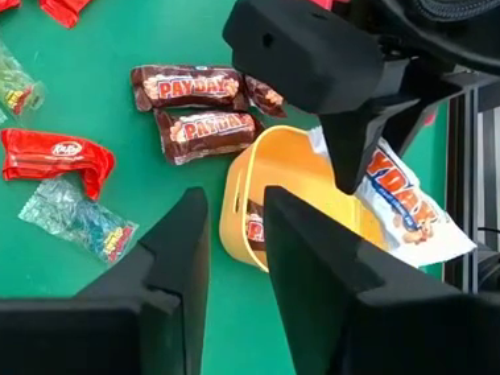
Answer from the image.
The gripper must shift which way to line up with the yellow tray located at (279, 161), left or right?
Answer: right
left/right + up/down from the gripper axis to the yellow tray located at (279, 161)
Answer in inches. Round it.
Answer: 3 in right, 4 in down
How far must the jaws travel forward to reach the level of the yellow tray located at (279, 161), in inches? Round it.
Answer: 9 in
